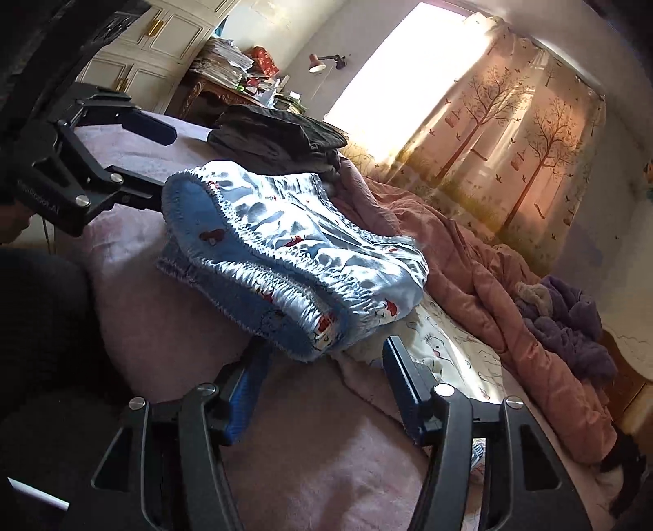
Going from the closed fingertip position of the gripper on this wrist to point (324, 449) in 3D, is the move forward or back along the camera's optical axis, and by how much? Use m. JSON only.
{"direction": "back", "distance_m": 0.028}

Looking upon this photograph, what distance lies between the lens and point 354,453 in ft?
0.346

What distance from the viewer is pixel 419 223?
57.9 cm

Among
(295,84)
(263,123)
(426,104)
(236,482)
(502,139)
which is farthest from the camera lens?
(295,84)

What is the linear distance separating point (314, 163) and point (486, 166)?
1159mm

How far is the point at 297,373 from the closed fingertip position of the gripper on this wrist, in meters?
0.026

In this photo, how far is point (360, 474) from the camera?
0.096 m

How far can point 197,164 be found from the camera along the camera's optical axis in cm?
34.1

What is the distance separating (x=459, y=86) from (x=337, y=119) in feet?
2.918

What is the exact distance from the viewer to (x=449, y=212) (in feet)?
4.208

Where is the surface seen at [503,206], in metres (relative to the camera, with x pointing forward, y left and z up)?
(1.128, -1.003, 0.389)

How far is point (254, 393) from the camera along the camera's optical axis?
0.091m

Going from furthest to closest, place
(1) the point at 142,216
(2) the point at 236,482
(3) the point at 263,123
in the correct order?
(3) the point at 263,123, (1) the point at 142,216, (2) the point at 236,482

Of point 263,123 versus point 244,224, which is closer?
point 244,224

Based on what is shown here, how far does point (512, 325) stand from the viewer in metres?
0.438

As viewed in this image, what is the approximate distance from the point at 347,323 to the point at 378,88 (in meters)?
1.850

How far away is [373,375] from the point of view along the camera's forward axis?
5.83 inches

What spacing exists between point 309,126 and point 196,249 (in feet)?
2.029

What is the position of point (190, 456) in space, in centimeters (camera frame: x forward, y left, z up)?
(4.5, 3.5, -4.7)

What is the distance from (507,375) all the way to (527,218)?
1.216 metres

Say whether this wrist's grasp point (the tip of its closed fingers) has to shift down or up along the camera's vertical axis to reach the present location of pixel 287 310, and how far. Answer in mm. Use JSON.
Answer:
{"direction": "up", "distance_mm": 22}

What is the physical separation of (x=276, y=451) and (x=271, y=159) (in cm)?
49.1

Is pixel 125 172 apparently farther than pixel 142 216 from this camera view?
No

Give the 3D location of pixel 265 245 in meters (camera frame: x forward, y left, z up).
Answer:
(0.121, 0.030, 0.015)

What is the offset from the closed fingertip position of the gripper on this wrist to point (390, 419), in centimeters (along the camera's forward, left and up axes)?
(0.6, -3.9, -5.3)

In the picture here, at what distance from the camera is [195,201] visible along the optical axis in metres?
0.116

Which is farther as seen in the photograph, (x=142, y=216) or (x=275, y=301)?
(x=142, y=216)
